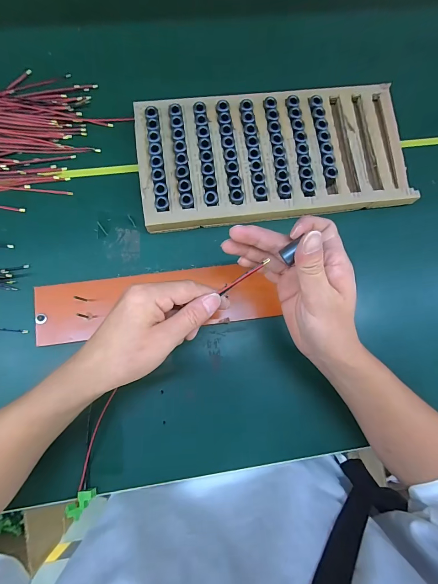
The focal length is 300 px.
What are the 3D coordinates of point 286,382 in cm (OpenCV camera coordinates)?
(8.5, 11.3, 37.7)

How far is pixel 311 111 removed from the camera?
16.06 inches

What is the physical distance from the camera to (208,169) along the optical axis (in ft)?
1.25

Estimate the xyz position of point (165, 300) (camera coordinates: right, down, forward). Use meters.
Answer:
(-0.046, 0.008, 0.261)

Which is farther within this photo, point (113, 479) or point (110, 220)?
point (110, 220)

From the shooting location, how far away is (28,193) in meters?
0.40

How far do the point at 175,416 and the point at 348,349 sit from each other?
0.22 m

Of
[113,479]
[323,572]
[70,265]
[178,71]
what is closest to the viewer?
[323,572]

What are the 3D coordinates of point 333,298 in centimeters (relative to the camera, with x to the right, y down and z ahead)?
(9.6, 0.5, 25.3)

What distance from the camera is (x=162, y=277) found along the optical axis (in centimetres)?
38.2

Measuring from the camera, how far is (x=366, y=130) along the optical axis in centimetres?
42.0

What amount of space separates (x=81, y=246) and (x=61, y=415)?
0.22 m

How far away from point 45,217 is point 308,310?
0.35 metres

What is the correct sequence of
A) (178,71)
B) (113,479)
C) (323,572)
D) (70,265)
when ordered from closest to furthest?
(323,572) < (113,479) < (70,265) < (178,71)

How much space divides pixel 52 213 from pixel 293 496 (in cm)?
43.4

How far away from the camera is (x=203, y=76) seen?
0.45m

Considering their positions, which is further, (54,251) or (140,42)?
(140,42)

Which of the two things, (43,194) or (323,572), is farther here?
(43,194)

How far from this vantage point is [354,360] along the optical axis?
0.900ft

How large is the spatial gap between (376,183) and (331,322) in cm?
26.1

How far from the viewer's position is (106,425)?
1.164 ft

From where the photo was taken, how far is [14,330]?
1.197 feet

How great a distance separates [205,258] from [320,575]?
0.32m
